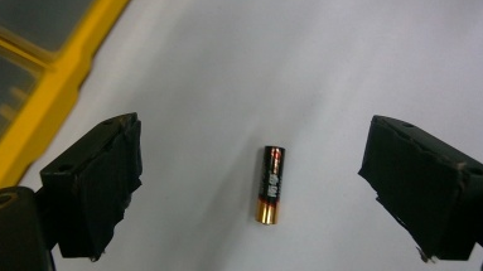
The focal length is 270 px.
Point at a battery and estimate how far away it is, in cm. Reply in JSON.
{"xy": [274, 153], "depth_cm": 17.7}
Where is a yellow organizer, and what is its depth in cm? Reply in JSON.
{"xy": [30, 51], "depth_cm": 16.4}
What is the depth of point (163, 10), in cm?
21.3
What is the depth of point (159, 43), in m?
0.209
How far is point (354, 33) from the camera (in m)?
0.200
